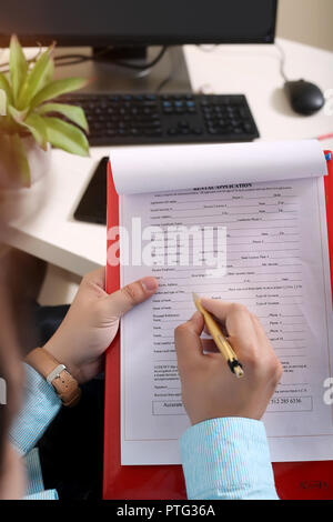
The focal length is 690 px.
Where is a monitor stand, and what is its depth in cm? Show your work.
Position in the image: (129, 77)
Opposite edges: (56, 69), (188, 73)
Size in the image = sqrt((188 - 56)^2 + (73 - 69)^2) = 132 px
Real size ≈ 21.3 cm
Depth = focal length * real size / size in the image = 690 * 21.3 / 132 = 111.3 cm
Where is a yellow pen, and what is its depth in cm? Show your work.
Position in the image: (220, 339)
Opposite edges: (193, 292), (241, 377)
Size in the image = sqrt((241 - 193)^2 + (377 - 292)^2) = 98 px
Real size ≈ 9.4 cm
Depth = focal length * real size / size in the image = 690 * 9.4 / 98 = 66.2 cm
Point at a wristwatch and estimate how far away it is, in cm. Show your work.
Position in the image: (56, 375)
Opposite edges: (32, 350), (78, 401)
Size in the image = sqrt((78 - 32)^2 + (401 - 350)^2) = 69 px
Real size ≈ 7.7 cm
Depth = focal length * real size / size in the image = 690 * 7.7 / 69 = 77.0 cm
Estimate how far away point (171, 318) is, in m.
0.738
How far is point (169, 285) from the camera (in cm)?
74.4
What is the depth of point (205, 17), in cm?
99.1
